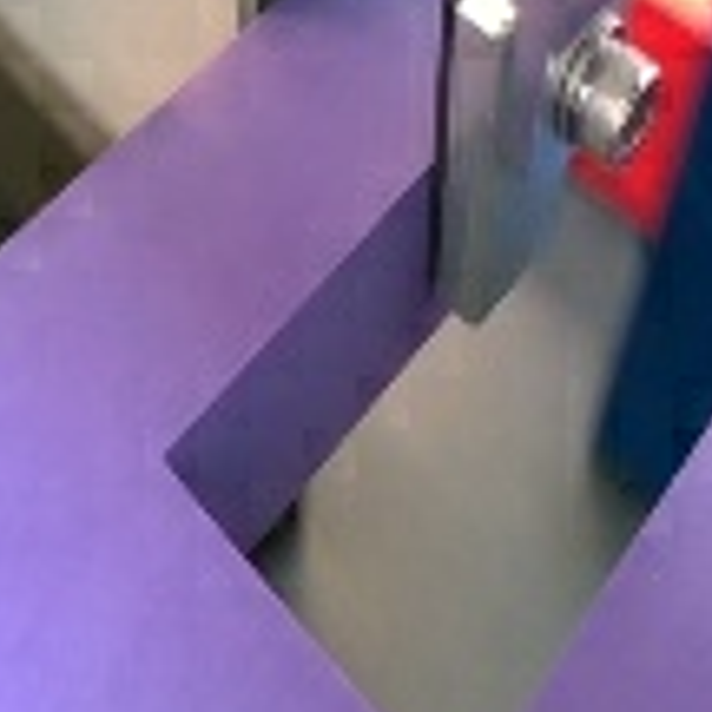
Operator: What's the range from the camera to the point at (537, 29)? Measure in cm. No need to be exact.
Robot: 12 centimeters
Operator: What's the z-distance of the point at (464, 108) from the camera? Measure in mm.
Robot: 122 millimeters
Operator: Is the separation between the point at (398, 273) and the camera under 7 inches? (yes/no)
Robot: yes
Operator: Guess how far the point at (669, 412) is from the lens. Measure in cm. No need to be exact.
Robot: 22 centimeters
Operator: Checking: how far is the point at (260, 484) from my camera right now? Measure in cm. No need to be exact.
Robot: 13 centimeters
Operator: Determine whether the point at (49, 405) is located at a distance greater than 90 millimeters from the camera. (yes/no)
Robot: yes
